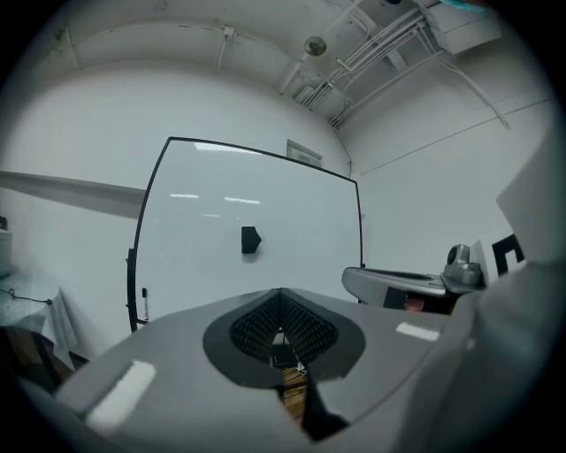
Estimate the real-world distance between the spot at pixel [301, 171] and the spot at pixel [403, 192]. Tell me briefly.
Approximately 1108 mm.

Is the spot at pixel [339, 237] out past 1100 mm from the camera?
No

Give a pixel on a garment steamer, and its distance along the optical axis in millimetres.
I can't spot any garment steamer.

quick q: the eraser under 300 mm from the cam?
No

